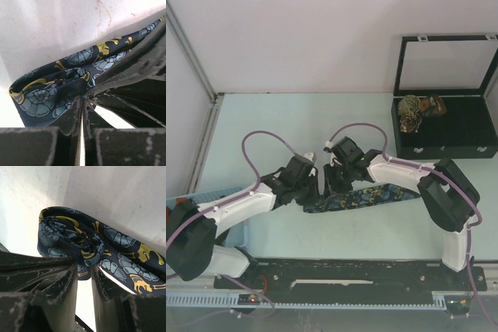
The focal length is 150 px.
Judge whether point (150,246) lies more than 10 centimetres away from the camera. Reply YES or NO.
YES
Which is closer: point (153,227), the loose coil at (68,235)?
point (153,227)
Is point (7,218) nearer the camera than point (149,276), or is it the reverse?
point (149,276)
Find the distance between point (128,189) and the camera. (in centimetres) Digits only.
13.5
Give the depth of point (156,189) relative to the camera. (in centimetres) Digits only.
12.2
